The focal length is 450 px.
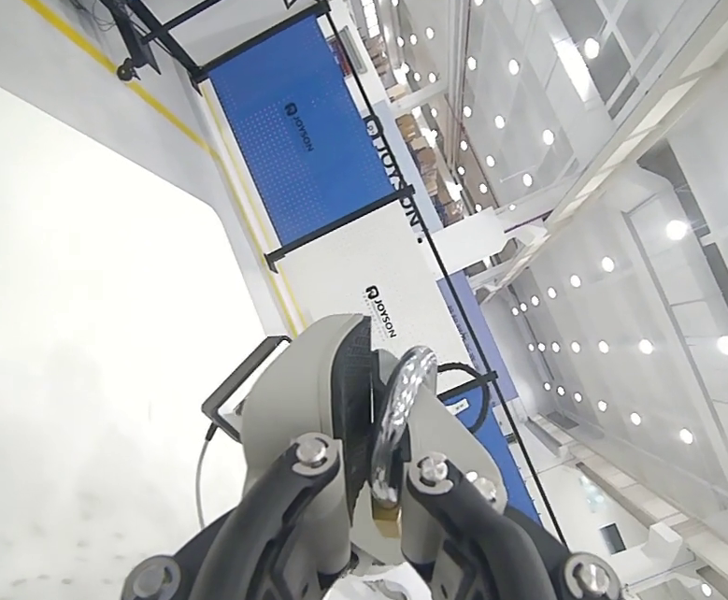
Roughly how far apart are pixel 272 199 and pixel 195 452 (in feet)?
10.26

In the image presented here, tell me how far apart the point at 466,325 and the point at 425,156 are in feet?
16.16

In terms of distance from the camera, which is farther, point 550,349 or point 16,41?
point 550,349

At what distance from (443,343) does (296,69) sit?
2205 mm

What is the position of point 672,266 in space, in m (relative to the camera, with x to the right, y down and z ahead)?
(3.417, -0.384, 4.805)

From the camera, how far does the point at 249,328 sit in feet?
2.22

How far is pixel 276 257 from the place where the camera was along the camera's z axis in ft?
11.04

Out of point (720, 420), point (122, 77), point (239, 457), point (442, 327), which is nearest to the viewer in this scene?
point (239, 457)

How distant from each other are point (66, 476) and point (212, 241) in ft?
1.49

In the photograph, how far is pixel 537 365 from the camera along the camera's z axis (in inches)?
282.19

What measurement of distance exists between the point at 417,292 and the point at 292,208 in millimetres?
1088

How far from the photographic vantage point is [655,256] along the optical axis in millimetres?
5013

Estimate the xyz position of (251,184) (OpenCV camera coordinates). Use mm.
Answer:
(-817, -835, 3419)

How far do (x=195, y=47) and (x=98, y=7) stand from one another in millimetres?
935

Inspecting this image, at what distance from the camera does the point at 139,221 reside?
0.51 meters

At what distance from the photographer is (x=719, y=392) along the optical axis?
14.934 ft

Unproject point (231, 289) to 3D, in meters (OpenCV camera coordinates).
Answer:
(-0.195, -0.015, 0.672)

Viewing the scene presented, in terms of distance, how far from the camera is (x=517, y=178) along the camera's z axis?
6.97 m

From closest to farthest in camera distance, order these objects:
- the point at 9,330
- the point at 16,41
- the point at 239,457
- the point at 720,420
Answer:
the point at 9,330 < the point at 239,457 < the point at 16,41 < the point at 720,420

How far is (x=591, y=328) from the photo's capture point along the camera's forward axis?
6551 mm

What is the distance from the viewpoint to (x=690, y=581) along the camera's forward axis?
4696 millimetres

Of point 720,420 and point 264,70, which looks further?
point 720,420
